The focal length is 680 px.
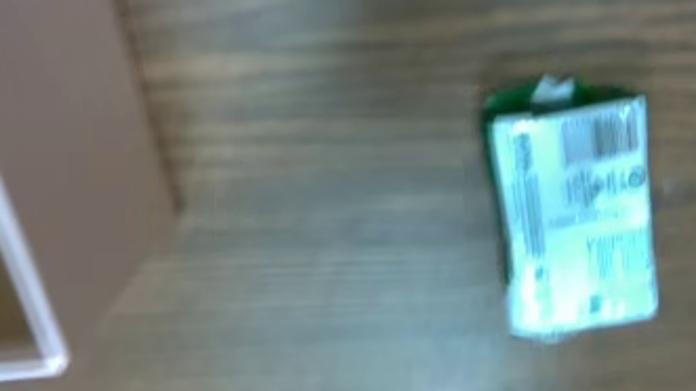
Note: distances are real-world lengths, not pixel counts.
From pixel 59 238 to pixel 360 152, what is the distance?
0.374 ft

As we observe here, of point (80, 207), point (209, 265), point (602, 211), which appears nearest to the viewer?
point (80, 207)

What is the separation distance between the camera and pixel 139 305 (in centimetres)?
30.3

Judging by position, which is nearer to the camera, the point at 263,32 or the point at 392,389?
the point at 263,32

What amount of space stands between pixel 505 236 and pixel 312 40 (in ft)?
0.33

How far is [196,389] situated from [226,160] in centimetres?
11.6

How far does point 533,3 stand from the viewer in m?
0.24

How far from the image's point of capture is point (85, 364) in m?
0.32

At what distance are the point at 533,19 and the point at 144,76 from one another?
0.14m

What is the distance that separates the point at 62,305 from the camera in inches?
7.57

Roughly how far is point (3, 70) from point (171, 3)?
0.08 m

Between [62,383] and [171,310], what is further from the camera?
[62,383]

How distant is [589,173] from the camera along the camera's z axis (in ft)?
0.75

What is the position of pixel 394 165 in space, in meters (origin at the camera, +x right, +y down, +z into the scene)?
(0.019, -0.012, 0.266)

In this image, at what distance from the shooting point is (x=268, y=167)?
0.892 ft

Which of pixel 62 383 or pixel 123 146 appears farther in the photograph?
pixel 62 383

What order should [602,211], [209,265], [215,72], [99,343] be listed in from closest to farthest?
[602,211] → [215,72] → [209,265] → [99,343]

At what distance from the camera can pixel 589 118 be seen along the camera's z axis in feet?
0.73

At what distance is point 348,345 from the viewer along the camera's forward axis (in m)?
0.30

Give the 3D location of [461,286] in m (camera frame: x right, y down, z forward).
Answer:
(0.048, 0.039, 0.284)

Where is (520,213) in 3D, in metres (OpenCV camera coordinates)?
(0.061, 0.006, 0.237)

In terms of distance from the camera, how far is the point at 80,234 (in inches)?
8.22

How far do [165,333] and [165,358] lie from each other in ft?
0.05
